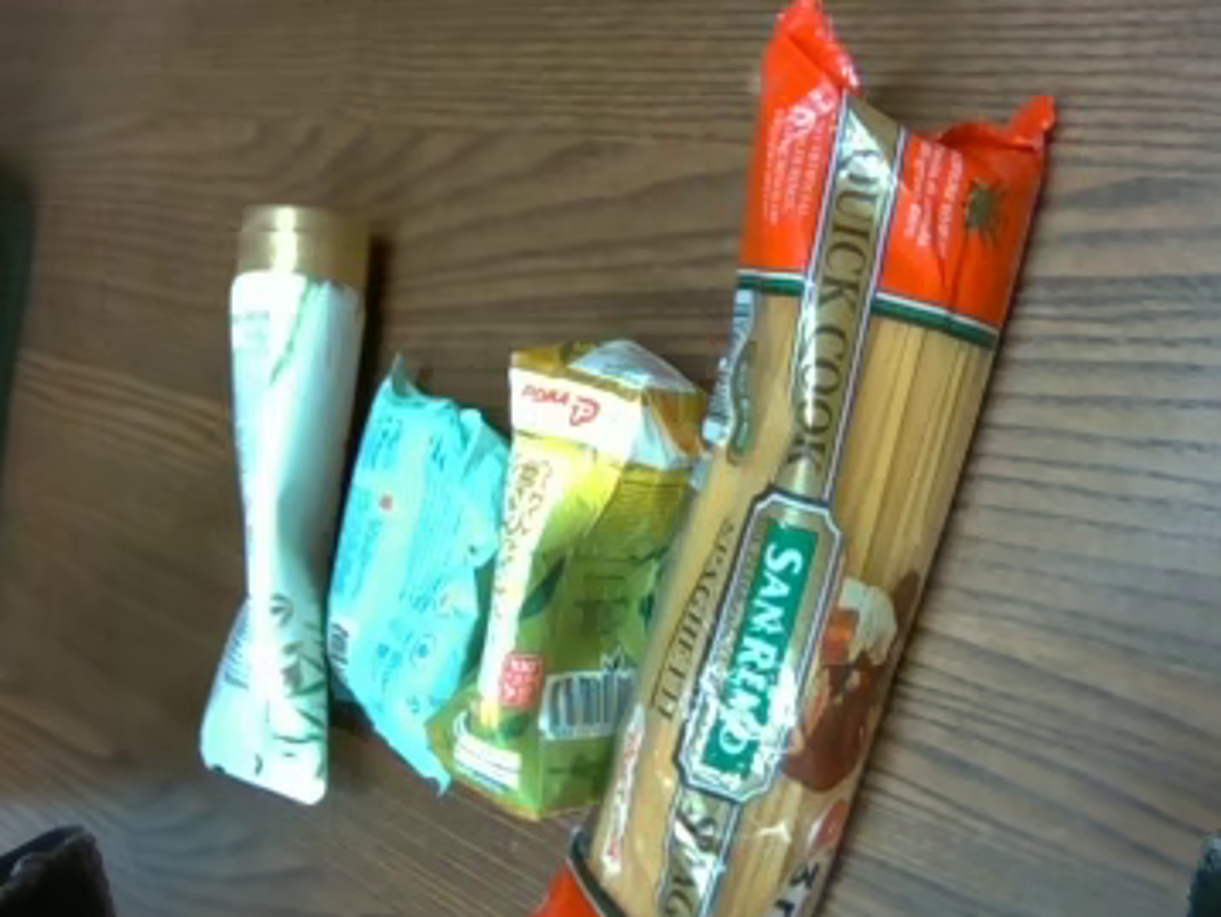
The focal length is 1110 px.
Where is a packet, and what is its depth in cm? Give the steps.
Pixel: (601, 407)
Edges: (530, 816), (618, 344)
Size in pixels = √((618 - 530)² + (816 - 344)²) = 480 px
Real size ≈ 13.7 cm
Depth = focal length × real size / size in pixels = 1110 × 13.7 / 480 = 31.7 cm
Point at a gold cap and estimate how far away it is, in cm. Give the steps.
Pixel: (305, 240)
Edges: (244, 234), (365, 253)
Size in pixels = √((365 - 244)² + (253 - 234)²) = 122 px
Real size ≈ 4.4 cm
Depth = focal length × real size / size in pixels = 1110 × 4.4 / 122 = 40.0 cm
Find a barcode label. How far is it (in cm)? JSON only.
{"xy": [588, 697], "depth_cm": 32.5}
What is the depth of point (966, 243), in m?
0.270
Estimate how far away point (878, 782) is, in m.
0.309
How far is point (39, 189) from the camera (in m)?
0.574
